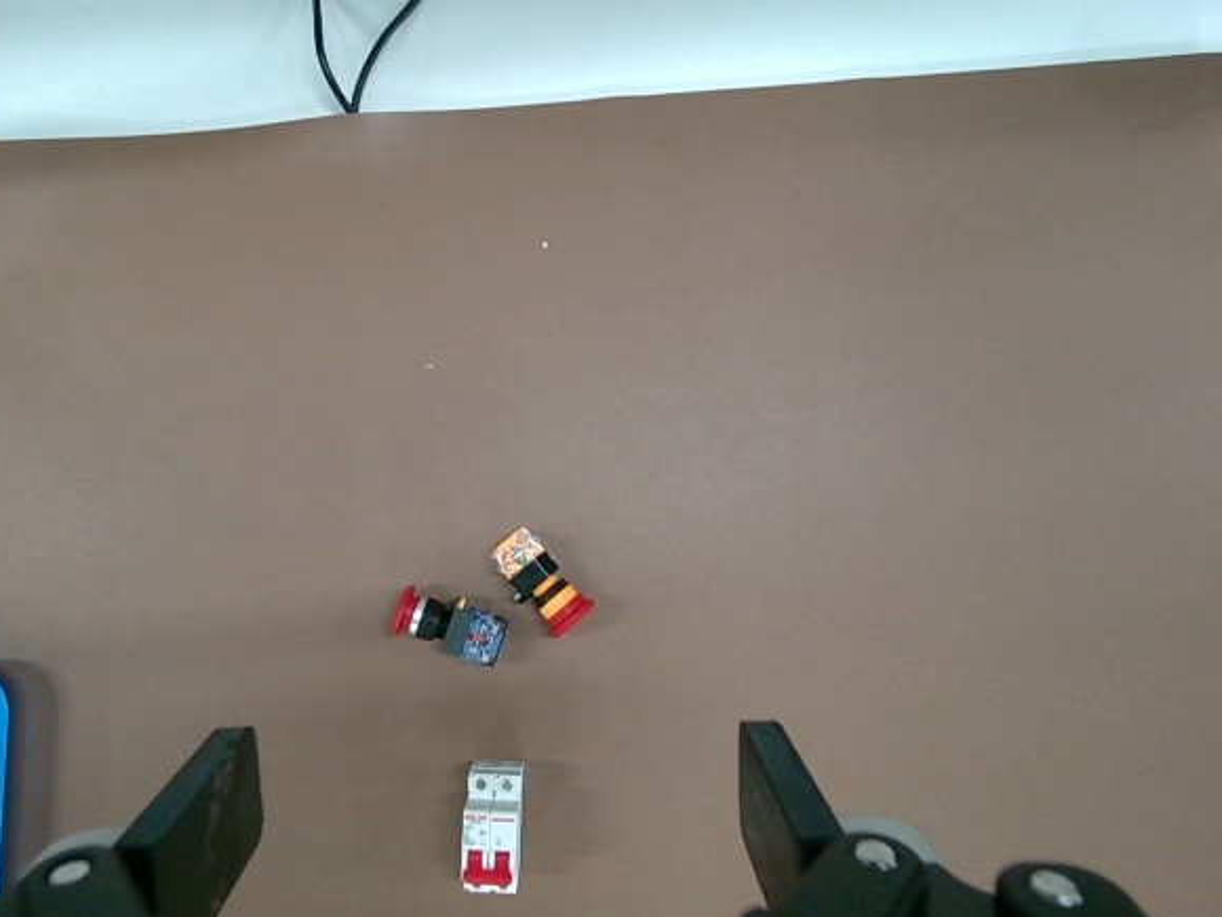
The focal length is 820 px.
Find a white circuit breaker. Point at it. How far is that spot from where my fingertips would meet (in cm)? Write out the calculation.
Where the fingertips would meet: at (498, 738), depth ~ 16.4 cm
White circuit breaker: at (489, 859), depth ~ 51.7 cm
Ahead = object depth - fingertip depth = 51.7 - 16.4 = 35.3 cm
Right of the fingertips ~ -2.9 cm
Down from the fingertips ~ 20.6 cm
Straight-line distance = sqrt(ahead**2 + right**2 + down**2) = sqrt(35.3**2 + (-2.9)**2 + 20.6**2) = 41.0 cm
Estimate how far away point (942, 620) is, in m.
0.590
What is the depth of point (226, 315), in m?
0.625
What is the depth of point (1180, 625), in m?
0.586
